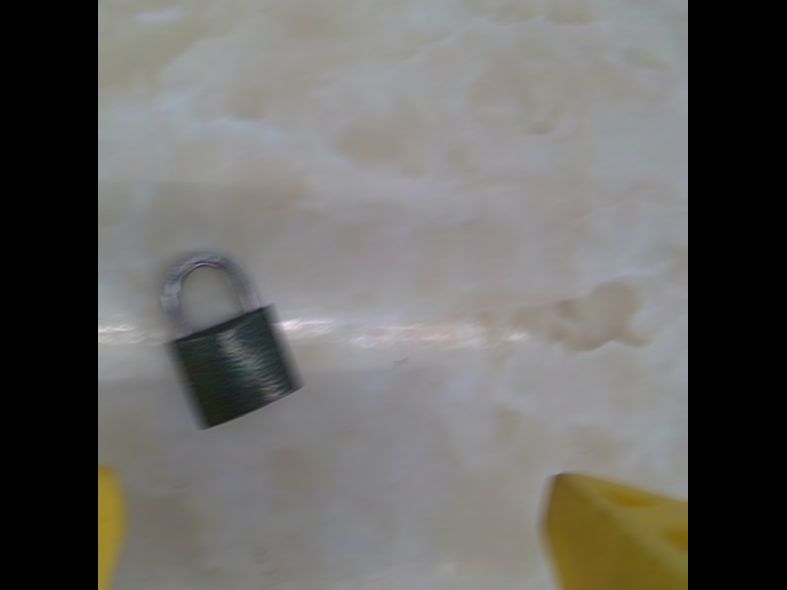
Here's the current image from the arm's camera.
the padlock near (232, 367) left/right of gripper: Left.
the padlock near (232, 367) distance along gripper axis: 0.064 m.
